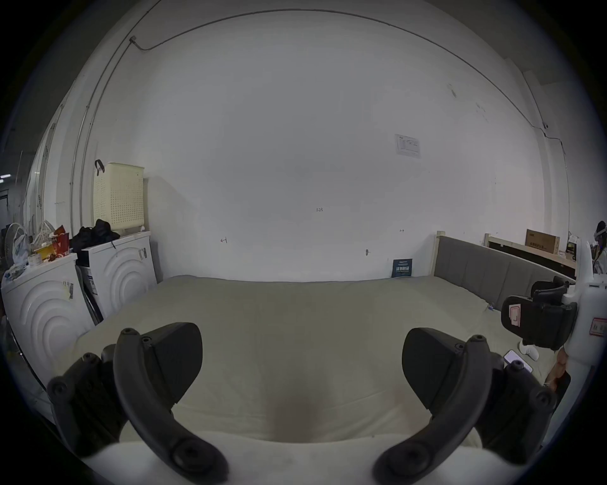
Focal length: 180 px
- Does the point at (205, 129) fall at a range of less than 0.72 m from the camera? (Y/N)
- N
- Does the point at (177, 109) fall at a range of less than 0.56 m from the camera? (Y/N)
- N
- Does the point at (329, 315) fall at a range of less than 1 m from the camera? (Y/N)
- Y
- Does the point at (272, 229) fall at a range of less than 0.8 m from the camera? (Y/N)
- N
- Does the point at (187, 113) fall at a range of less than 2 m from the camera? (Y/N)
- Y
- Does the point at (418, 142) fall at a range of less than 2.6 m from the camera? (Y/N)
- Y
